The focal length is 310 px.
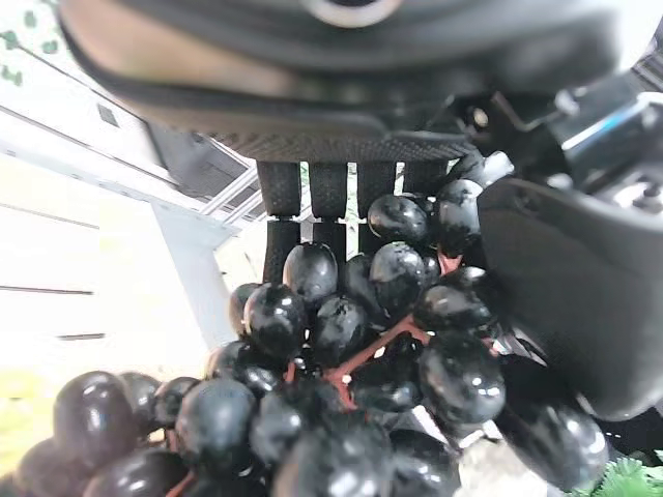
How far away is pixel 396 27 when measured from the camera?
4.3cm

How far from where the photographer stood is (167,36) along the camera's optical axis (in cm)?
4.2

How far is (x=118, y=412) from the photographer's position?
90mm

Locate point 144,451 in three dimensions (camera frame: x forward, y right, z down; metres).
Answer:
(0.083, -0.054, 0.052)

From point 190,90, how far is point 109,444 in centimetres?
9.7

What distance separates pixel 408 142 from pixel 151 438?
0.11 m

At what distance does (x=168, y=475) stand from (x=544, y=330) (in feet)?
0.33

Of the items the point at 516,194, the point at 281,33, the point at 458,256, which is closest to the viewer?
the point at 281,33

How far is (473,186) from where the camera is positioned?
99 mm

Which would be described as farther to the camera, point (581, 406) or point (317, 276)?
point (317, 276)

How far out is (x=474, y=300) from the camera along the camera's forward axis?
0.261 feet

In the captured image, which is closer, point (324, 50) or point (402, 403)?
point (324, 50)

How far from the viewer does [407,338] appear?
92 millimetres

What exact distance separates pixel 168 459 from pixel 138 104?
85 mm

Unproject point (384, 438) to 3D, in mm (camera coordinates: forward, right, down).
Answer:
(82, 10, 47)

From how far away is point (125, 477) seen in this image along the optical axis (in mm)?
78

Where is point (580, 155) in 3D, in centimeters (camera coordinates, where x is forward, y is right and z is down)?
(5.7, 4.2, -1.8)

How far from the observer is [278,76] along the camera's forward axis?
1.87 inches

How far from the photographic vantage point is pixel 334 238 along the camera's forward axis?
0.443ft

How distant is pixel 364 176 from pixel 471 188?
0.125 feet

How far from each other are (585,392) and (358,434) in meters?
0.05

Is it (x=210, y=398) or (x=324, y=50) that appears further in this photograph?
(x=210, y=398)

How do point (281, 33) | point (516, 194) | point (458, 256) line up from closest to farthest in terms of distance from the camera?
point (281, 33), point (516, 194), point (458, 256)
